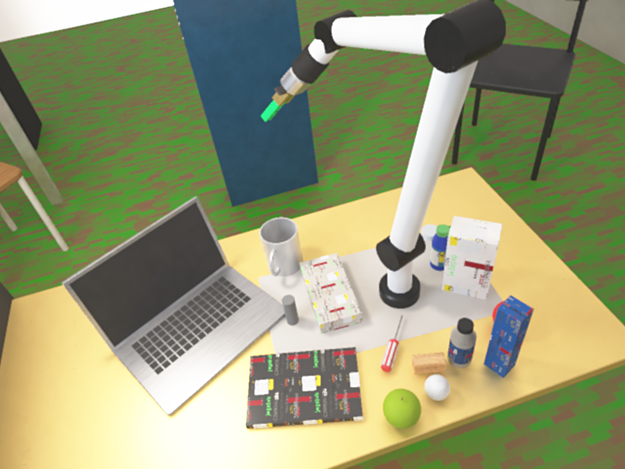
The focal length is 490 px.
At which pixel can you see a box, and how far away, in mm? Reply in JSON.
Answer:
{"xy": [471, 256], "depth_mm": 1032}

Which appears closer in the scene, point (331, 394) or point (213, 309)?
point (331, 394)

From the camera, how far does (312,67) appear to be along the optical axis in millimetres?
1119

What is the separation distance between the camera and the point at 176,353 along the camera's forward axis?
107.6 centimetres

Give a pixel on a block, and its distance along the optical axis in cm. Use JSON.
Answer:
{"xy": [429, 362], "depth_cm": 97.2}

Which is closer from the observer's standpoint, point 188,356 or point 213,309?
point 188,356

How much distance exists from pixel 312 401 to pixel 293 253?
1.171ft

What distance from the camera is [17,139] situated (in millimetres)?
2330

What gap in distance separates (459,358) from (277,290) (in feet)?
1.46

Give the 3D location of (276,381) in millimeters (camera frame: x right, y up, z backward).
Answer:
(-73, -299, -1001)

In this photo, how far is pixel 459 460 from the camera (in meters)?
1.48

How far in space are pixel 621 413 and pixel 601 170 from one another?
1.26 metres

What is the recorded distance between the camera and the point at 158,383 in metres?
1.03

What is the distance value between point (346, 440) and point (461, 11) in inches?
28.92

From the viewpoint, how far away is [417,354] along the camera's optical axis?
1027mm

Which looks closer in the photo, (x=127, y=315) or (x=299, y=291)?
(x=127, y=315)

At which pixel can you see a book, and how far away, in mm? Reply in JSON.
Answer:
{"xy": [303, 388], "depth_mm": 984}

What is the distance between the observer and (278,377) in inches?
39.64

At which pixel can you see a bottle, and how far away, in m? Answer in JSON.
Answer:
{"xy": [462, 344], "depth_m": 0.937}

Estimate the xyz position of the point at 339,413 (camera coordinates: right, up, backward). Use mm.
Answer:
(51, -341, -938)

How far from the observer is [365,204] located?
1.38 metres
